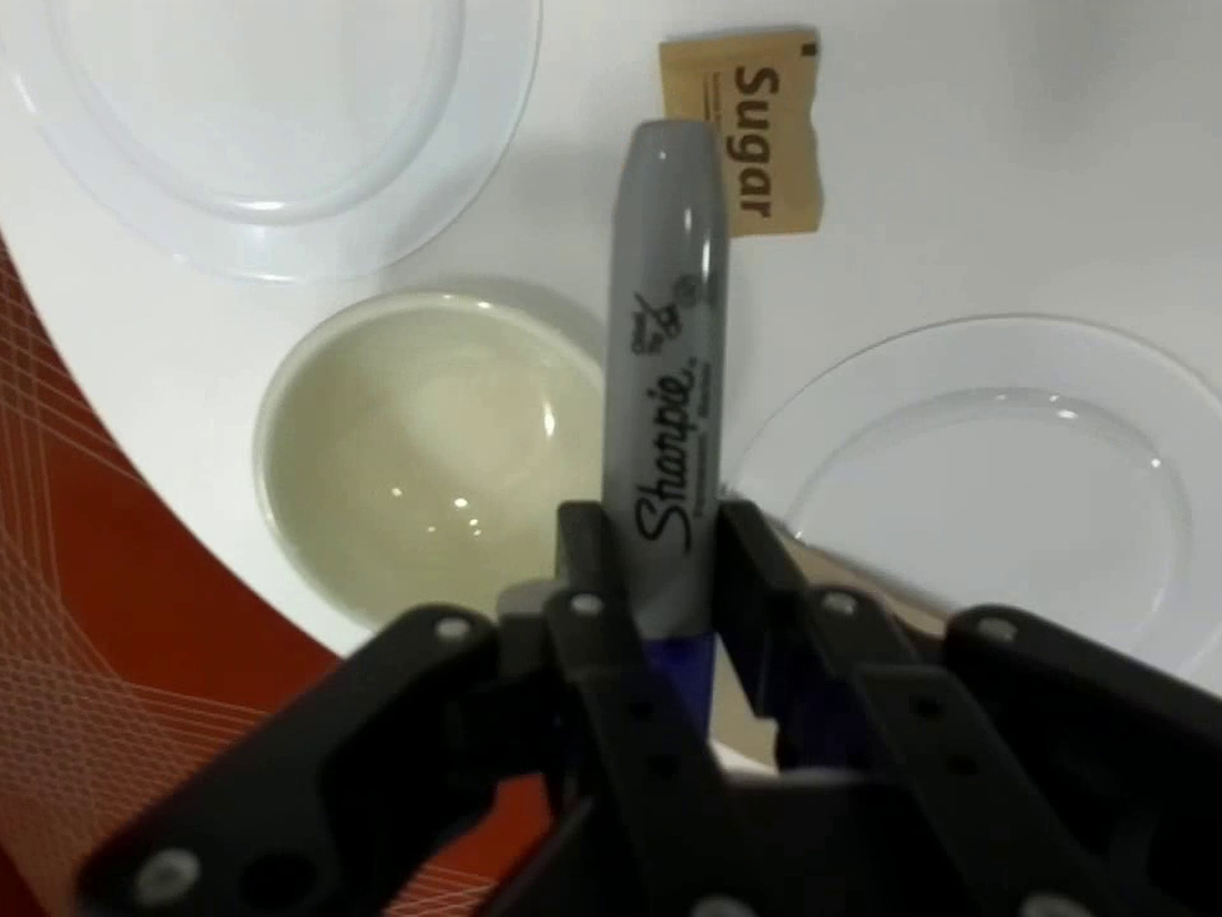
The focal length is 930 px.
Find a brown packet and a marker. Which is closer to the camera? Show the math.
Brown packet: at (741, 78), depth ≈ 28.5 cm
Marker: at (667, 275), depth ≈ 15.1 cm
Comparison: 15.1 < 28.5
Closer to the camera: marker
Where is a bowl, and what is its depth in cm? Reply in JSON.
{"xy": [430, 415], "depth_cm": 34.6}
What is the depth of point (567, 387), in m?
0.303
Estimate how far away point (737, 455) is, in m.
0.342
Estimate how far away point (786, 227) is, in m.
0.304
